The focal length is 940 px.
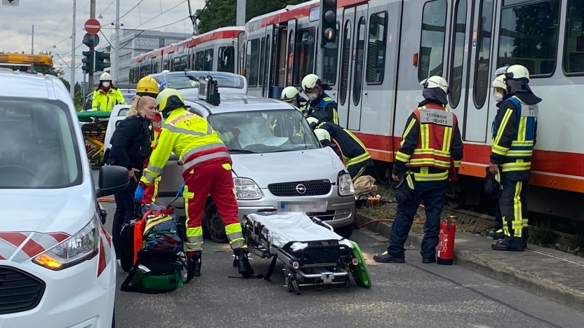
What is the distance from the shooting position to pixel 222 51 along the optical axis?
28.4m

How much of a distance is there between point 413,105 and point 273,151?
12.0ft

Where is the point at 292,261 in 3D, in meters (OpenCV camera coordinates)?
(0.00, 0.85, 8.18)

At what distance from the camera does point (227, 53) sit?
27.9 meters

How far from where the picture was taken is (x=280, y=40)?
21.7 m

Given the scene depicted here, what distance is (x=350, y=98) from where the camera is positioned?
17.3 meters

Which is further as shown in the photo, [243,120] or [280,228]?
[243,120]

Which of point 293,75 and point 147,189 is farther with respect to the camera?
point 293,75

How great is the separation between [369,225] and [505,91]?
114 inches

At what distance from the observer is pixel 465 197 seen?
14.0 m

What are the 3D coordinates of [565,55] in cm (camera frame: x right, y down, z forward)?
(300, -119, 1038)

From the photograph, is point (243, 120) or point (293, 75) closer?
point (243, 120)

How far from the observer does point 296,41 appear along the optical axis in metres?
20.4

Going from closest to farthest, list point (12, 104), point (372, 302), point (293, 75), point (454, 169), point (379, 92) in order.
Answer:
point (12, 104) → point (372, 302) → point (454, 169) → point (379, 92) → point (293, 75)

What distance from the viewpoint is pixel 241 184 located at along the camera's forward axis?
1074 centimetres

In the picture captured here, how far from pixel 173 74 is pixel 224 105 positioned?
769 cm

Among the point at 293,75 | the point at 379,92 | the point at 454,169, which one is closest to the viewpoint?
the point at 454,169

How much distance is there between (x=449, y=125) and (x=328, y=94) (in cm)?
885

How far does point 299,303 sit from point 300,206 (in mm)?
3039

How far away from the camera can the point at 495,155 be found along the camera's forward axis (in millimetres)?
10074

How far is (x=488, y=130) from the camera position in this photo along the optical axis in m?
12.1

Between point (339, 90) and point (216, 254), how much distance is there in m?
8.14

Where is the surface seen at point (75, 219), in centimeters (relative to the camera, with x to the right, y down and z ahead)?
(-117, 30, 507)
